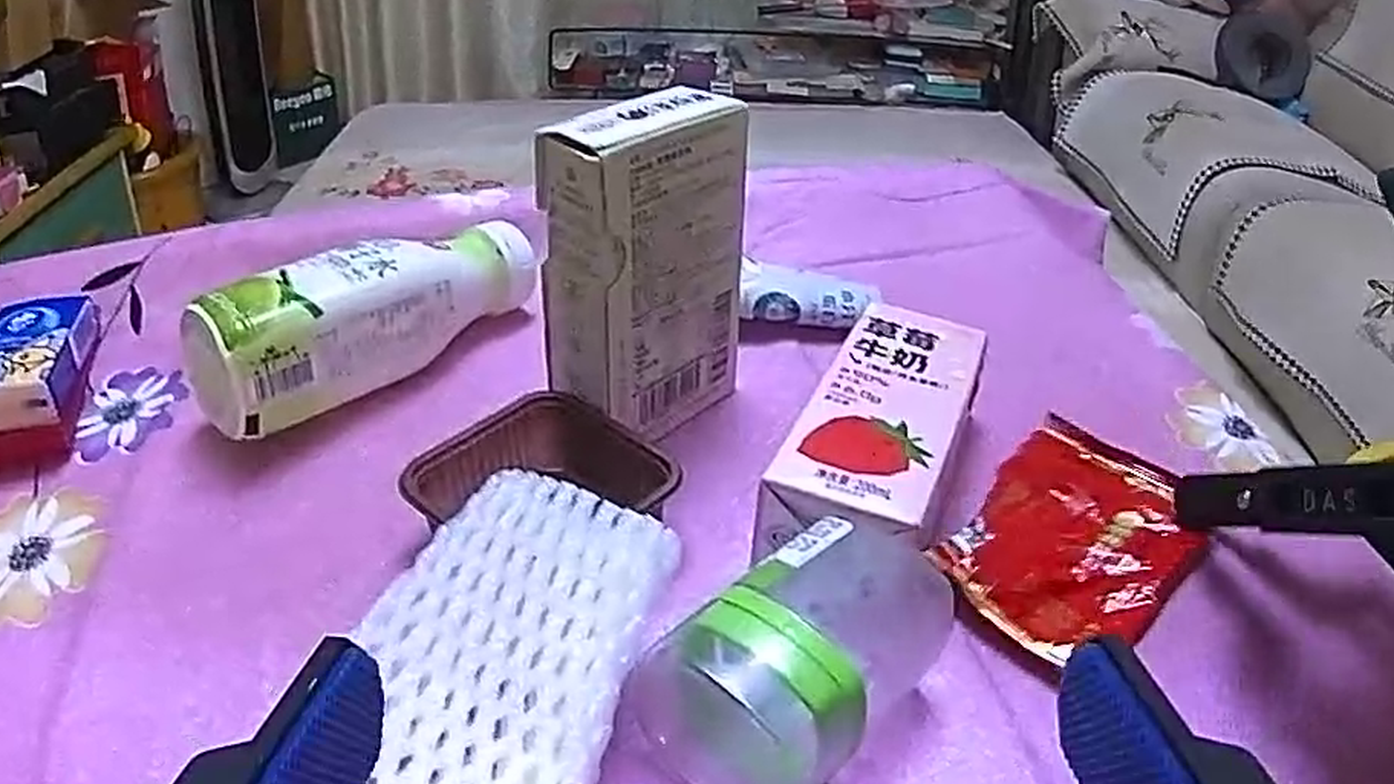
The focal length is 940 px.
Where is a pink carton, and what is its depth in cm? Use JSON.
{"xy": [866, 450], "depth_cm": 27.5}
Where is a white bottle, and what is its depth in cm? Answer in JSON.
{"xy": [279, 346], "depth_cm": 30.4}
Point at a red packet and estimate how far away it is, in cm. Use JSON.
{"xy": [1079, 547], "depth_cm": 29.0}
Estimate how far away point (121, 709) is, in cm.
22.5
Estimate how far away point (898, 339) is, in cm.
33.0
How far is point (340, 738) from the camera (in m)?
0.10
